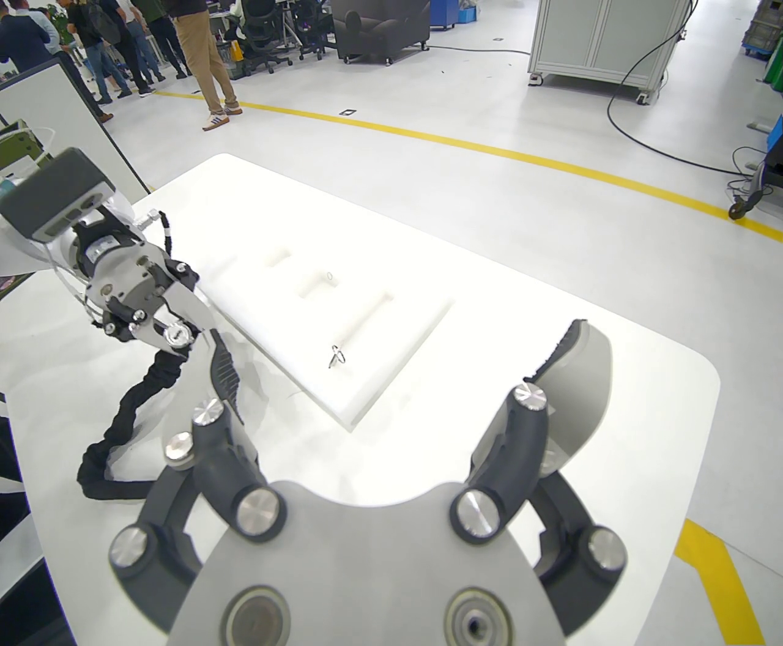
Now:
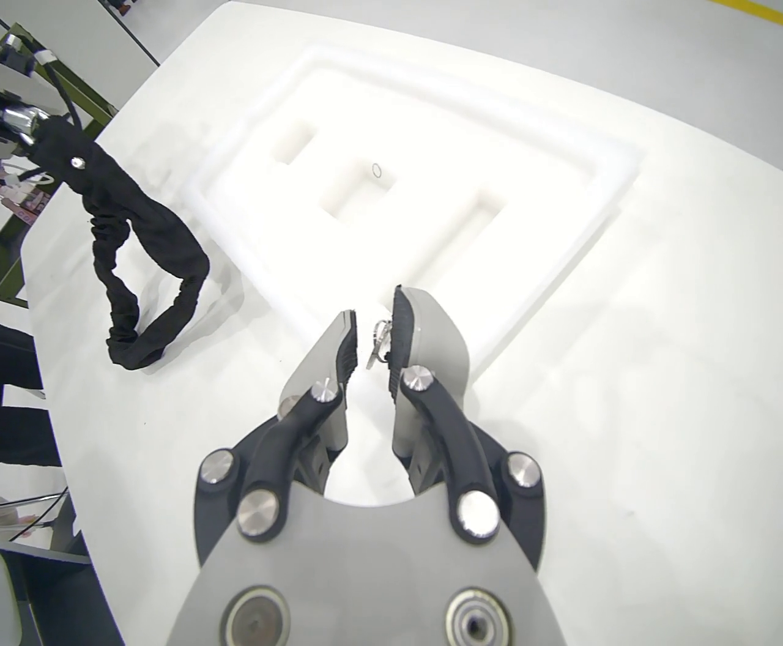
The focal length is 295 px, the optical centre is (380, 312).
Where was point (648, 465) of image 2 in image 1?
[474, 424]
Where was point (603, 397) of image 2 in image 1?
[450, 391]
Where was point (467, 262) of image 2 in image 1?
[378, 323]
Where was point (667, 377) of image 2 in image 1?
[480, 379]
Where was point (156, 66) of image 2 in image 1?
[130, 173]
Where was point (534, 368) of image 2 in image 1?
[416, 380]
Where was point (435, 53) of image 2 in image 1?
[365, 215]
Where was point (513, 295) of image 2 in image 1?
[400, 338]
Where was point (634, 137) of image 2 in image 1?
[464, 266]
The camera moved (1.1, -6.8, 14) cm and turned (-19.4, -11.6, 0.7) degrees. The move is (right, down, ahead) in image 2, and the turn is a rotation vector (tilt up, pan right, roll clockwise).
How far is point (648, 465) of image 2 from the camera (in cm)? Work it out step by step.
Match in image 1: (474, 424)
Lens distortion: too large to triangulate
Estimated depth ≈ 14.1 cm
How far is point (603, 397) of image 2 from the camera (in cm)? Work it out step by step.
Match in image 1: (450, 391)
Lens distortion: too large to triangulate
Estimated depth ≈ 15.7 cm
